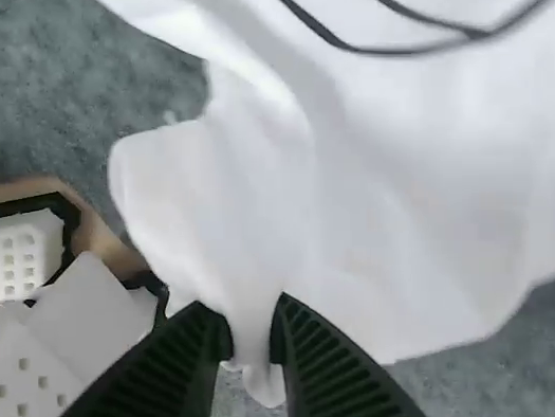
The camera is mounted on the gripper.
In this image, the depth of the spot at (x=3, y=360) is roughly 15.0 cm.
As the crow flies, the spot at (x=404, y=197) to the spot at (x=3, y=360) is 14.5 cm.
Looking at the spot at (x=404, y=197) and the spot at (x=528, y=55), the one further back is the spot at (x=404, y=197).
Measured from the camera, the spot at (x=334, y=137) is 16.9 cm away.
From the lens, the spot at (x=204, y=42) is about 15.9 cm away.
